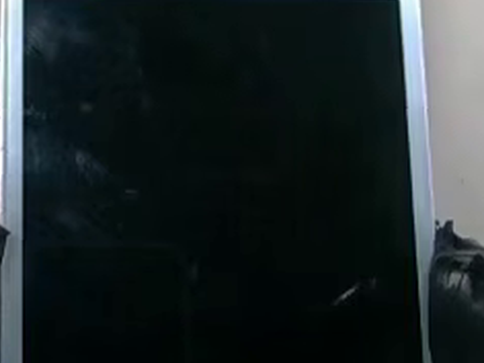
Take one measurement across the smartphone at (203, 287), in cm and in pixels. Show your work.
Actual size: about 5.2 cm
Edge pixels: (3, 287), (425, 287)
Size in pixels = 425 - 3 = 422 px
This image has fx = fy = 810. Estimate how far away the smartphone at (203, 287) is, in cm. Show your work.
Distance = focal length * actual size / size in pixels = 810 * 5.2 / 422 = 10.0 cm
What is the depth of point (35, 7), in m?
0.104
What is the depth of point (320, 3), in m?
0.107
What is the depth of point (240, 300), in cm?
9.8
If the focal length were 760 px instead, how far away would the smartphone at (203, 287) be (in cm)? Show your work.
Distance = focal length * actual size / size in pixels = 760 * 5.2 / 422 = 9.4 cm
